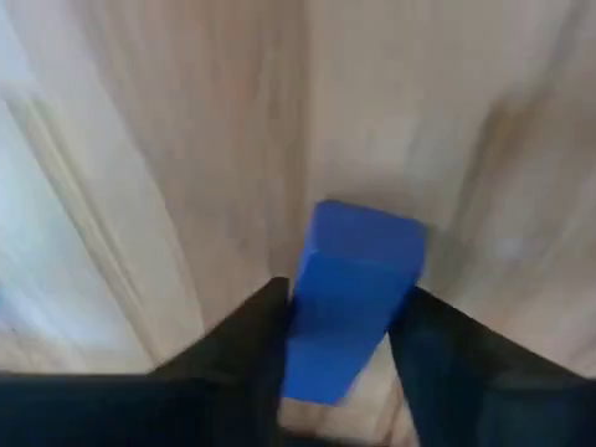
Q: I need to know: is the blue block at <355, 292> over 40 millimeters from the camera? True or false?
A: true
Q: How far into the scene is the spot at pixel <82, 337>, counting from the camera?
A: About 170 millimeters.
Q: What's the camera's distance to the spot at pixel <364, 60>?
A: Close to 70 millimeters.
Q: How much distance separates the camera from the spot at pixel <483, 407>?
A: Roughly 60 millimeters.
Q: What's the distance from my viewpoint to the spot at pixel <143, 294>?
A: Approximately 137 millimeters.
Q: Which object has the greater depth, the spot at pixel <483, 219> or the spot at pixel <527, 21>?
A: the spot at pixel <483, 219>
